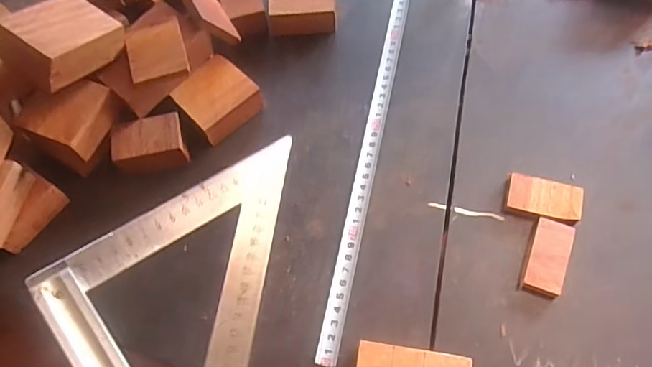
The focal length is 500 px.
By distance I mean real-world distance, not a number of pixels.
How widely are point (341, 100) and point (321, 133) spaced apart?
0.125 feet

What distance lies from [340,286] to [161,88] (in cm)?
21.2

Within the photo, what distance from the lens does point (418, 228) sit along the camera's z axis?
392mm

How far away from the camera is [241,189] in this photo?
353 mm

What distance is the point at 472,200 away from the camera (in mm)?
400

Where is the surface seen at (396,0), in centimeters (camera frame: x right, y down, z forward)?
(6.9, -17.9, 49.3)

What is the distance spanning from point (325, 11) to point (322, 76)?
0.058 metres

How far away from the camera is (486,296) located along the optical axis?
36.6 centimetres

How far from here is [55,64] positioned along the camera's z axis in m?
0.349

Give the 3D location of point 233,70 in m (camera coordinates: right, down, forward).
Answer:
(-0.079, -0.097, 0.429)

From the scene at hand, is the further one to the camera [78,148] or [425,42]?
[425,42]

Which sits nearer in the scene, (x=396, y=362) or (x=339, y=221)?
(x=396, y=362)

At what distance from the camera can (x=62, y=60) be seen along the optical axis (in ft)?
1.160

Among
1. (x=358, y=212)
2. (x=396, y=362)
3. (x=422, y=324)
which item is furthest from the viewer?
(x=358, y=212)

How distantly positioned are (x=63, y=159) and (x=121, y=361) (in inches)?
7.64

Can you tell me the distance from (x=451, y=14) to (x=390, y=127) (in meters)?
0.141

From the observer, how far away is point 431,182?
16.05 inches

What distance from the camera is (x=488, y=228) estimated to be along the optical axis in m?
0.391

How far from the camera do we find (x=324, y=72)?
18.21 inches

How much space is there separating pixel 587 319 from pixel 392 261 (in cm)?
14.1

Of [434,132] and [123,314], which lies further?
[434,132]

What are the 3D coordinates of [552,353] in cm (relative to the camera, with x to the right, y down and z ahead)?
(15.6, 11.7, 34.8)

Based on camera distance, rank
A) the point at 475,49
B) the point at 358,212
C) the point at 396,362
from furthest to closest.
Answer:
the point at 475,49
the point at 358,212
the point at 396,362
